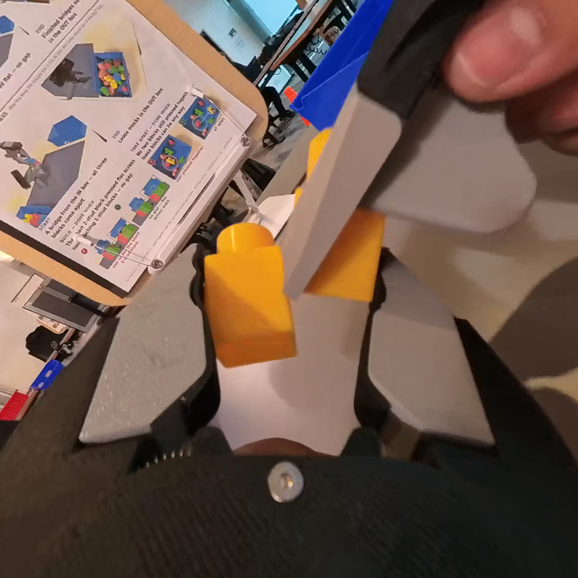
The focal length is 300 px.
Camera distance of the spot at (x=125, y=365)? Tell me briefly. From where the picture was taken, the spot at (x=125, y=365) is about 8 centimeters away.
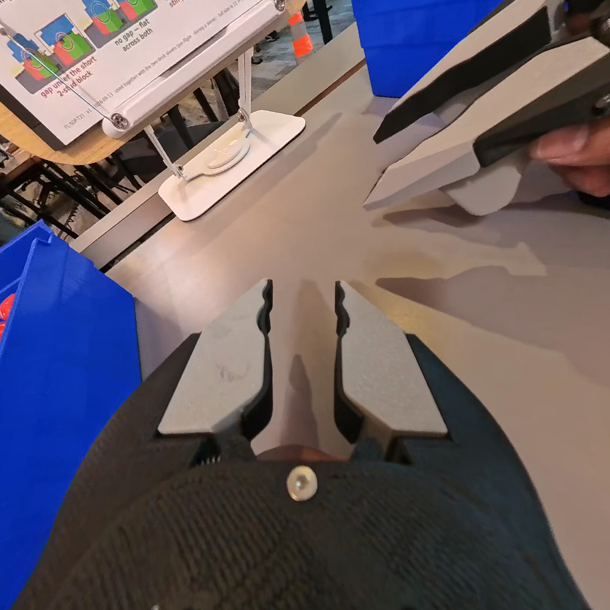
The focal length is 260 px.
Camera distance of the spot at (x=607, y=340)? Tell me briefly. From where the picture was taken, the spot at (x=607, y=340) is about 13 centimeters away.
